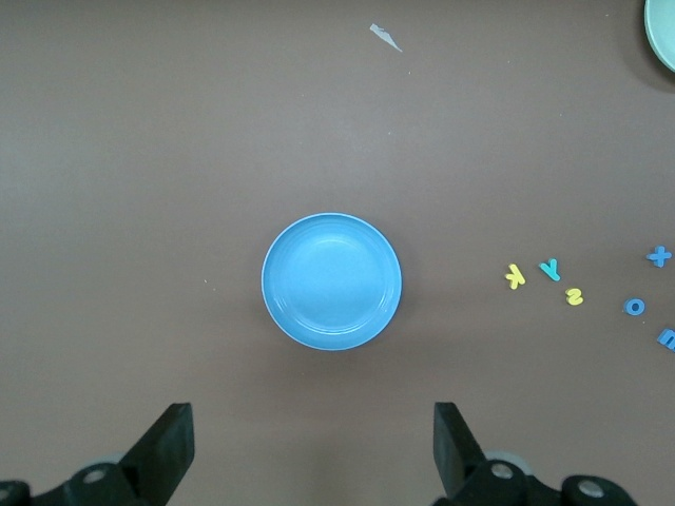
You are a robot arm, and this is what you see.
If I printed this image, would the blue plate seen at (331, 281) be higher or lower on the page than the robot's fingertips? higher
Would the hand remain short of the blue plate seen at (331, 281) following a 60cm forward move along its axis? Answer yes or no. no
